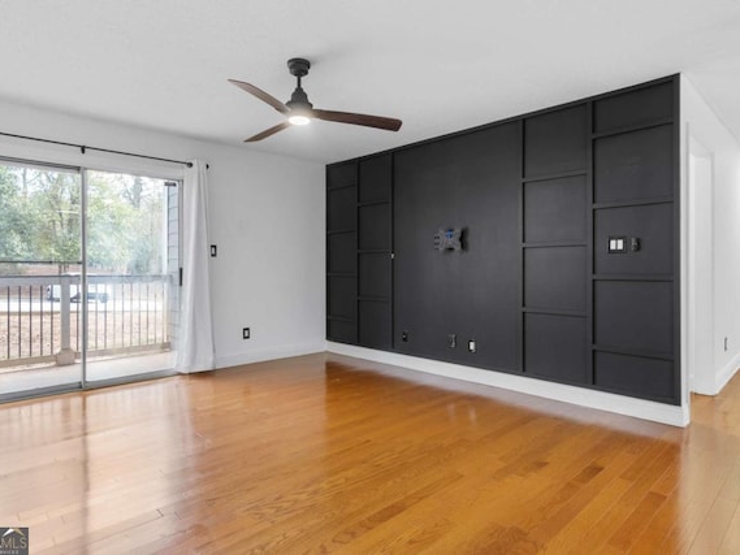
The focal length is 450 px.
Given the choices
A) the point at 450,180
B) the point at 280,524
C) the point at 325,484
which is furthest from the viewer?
the point at 450,180

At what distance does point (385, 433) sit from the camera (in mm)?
3280

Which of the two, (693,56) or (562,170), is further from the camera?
(562,170)

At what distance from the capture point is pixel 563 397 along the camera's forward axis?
4080 millimetres

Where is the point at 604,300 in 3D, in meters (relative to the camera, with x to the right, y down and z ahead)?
(1.95, 0.19, 3.81)

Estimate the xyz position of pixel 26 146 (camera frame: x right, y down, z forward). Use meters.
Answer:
(-3.07, -1.17, 3.99)

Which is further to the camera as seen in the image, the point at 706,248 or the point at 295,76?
the point at 706,248

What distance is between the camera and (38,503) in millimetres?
2250

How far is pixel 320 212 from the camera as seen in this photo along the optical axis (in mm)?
6449

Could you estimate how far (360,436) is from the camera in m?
3.23

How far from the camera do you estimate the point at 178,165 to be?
4.95m

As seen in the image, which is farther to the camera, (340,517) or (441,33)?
(441,33)

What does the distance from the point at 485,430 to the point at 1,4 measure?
397 centimetres

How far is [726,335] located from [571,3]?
13.0 feet

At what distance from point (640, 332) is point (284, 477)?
2.90m

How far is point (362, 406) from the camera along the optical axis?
3.92 meters

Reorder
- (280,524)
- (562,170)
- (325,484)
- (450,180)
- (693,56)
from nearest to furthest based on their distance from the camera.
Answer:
(280,524)
(325,484)
(693,56)
(562,170)
(450,180)

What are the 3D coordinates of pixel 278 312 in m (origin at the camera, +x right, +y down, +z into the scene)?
(-1.20, 0.46, 5.97)

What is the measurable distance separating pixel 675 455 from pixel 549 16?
279 centimetres

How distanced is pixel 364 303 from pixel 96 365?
3.11 metres

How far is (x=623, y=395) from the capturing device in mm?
3707

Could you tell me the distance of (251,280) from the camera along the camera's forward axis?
569cm

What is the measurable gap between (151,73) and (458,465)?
11.4 feet
